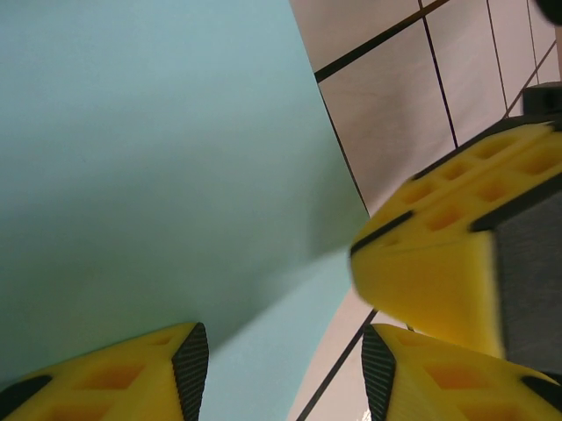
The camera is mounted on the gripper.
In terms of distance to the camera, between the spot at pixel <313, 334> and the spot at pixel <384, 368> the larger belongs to the spot at pixel <313, 334>.
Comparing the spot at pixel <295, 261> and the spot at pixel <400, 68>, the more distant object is the spot at pixel <400, 68>.
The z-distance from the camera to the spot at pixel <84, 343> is 8.0 cm.
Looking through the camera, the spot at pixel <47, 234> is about 7.5 cm away.
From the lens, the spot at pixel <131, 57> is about 8.5 cm away.
